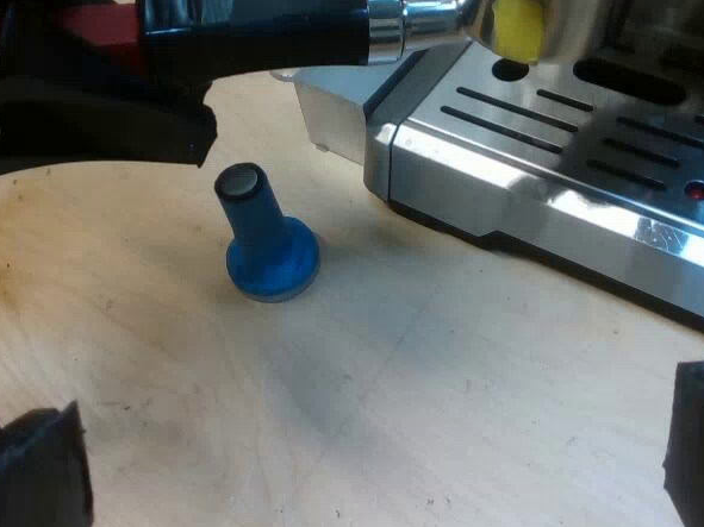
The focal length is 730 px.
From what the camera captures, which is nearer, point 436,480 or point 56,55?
point 56,55

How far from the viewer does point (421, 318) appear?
370mm

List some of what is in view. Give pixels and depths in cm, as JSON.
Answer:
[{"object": "holder", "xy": [266, 22], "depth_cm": 23.5}, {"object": "espresso machine", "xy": [528, 206], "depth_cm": 34.0}]

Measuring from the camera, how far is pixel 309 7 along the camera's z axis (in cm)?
23.7

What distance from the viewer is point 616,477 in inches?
12.11

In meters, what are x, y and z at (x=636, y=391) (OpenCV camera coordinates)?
(0.129, 0.058, 0.328)

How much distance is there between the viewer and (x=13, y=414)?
0.374 metres

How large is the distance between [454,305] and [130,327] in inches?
6.86

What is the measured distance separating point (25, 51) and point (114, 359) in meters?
0.210

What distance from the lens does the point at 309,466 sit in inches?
13.08

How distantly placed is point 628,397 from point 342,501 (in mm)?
136

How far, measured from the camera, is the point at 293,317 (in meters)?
0.382

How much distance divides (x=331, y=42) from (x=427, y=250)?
6.84 inches

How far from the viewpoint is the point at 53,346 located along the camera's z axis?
0.395 metres

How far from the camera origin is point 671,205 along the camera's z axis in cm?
31.7

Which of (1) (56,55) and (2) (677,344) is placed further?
(2) (677,344)

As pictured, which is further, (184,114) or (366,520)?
(366,520)

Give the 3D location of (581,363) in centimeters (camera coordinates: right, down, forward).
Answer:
(10.8, 4.7, 34.1)
